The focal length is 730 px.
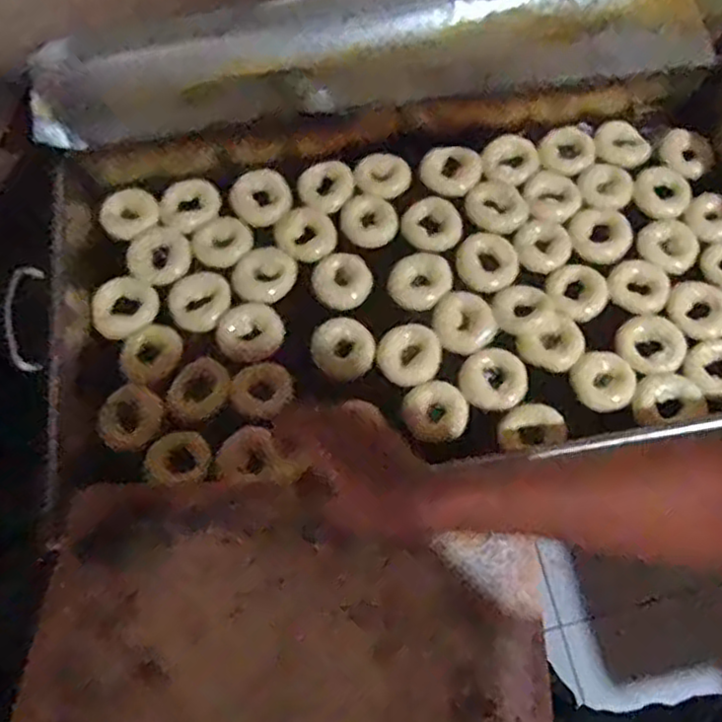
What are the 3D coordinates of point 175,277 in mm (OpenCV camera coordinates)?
(-230, -104, 928)

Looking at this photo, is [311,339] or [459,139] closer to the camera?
[311,339]

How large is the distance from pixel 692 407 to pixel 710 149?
0.372m

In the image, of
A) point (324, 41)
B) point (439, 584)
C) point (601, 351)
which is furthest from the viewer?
point (324, 41)

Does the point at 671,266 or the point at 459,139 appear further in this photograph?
the point at 459,139

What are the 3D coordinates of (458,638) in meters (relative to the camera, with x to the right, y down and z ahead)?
(0.082, 0.234, 0.613)

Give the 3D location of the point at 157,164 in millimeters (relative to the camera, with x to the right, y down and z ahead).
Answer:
(-263, -256, 970)

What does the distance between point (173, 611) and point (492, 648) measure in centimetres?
27.7

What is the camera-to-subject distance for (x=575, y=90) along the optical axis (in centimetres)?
93.8

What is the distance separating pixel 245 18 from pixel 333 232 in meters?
0.267

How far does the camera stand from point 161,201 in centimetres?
95.2

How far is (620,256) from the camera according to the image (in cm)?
88.0

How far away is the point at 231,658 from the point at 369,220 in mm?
541

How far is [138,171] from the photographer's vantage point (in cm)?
96.6

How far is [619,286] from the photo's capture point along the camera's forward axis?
0.859 meters

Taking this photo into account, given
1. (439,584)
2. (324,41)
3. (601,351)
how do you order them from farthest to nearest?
(324,41) → (601,351) → (439,584)

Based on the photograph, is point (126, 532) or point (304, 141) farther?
point (304, 141)

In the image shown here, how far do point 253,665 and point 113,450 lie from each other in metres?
0.311

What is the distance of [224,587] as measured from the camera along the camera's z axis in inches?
26.05

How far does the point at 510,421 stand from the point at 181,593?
38.5 centimetres

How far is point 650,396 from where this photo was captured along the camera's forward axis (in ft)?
2.648

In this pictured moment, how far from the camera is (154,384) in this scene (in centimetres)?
86.0

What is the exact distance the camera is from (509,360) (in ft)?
2.746
